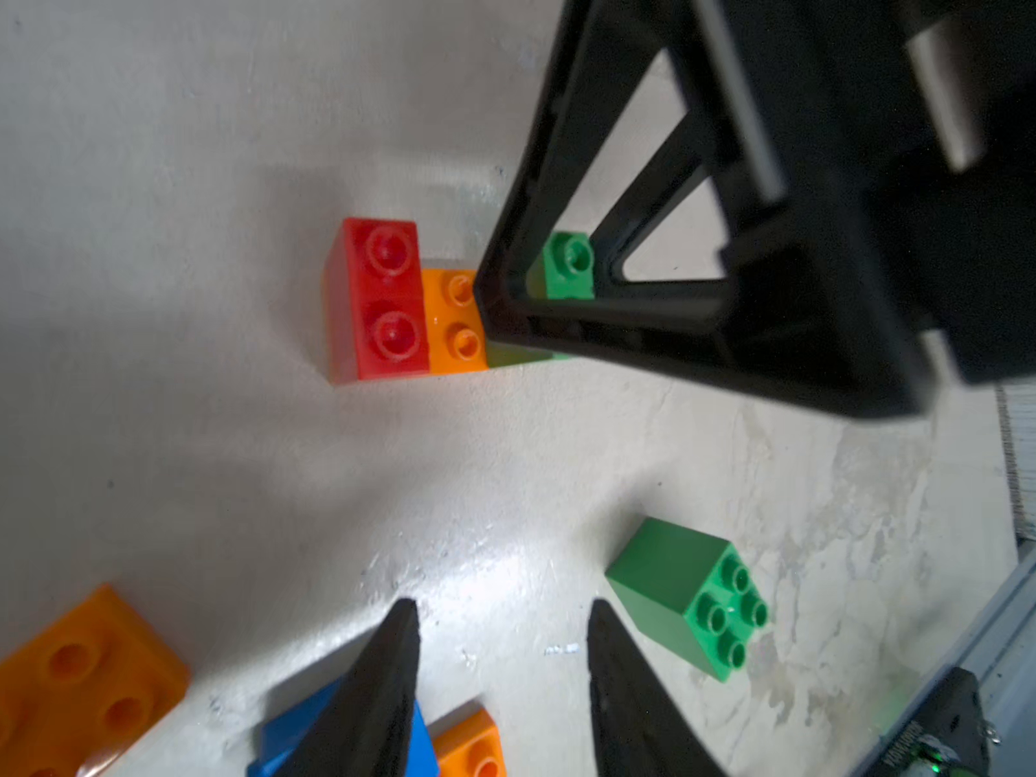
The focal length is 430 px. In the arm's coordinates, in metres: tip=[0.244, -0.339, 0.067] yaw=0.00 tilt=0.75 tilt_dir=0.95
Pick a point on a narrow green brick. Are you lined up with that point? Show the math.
Narrow green brick: pixel (558, 276)
Spot straight below the gripper: (434, 564)
Gap right in the image ~ 0.018 m
Gap up in the image ~ 0.078 m
Image right, in the arm's axes = (cos(yaw), sin(yaw)) = (cos(0.00), sin(0.00)) = (1.000, 0.000)
Image up, in the arm's axes = (-sin(yaw), cos(yaw)) = (0.000, 1.000)
Move = gap right * image right + gap up * image up = 0.018 * (1.000, 0.000) + 0.078 * (0.000, 1.000) = (0.018, 0.078) m
Target = tip + move = (0.244, -0.339) + (0.018, 0.078) = (0.262, -0.261) m
Length of the move = sqrt(0.018**2 + 0.078**2) = 0.080 m
Lined up (within 0.02 m)? 0.080 >= 0.02, so no
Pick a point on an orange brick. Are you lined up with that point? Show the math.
Orange brick: pixel (455, 327)
Spot straight below the gripper: (434, 564)
Gap right in the image ~ -0.007 m, after correcting for the viewing angle (in raw pixels, the point is right of the landing spot)
Gap up in the image ~ 0.064 m
Image right, in the arm's axes = (cos(yaw), sin(yaw)) = (cos(0.00), sin(0.00)) = (1.000, 0.000)
Image up, in the arm's axes = (-sin(yaw), cos(yaw)) = (0.000, 1.000)
Move = gap right * image right + gap up * image up = -0.007 * (1.000, 0.000) + 0.064 * (0.000, 1.000) = (-0.007, 0.064) m
Target = tip + move = (0.244, -0.339) + (-0.007, 0.064) = (0.237, -0.275) m
Length of the move = sqrt((-0.007)**2 + 0.064**2) = 0.064 m
Lined up (within 0.02 m)? 0.064 >= 0.02, so no
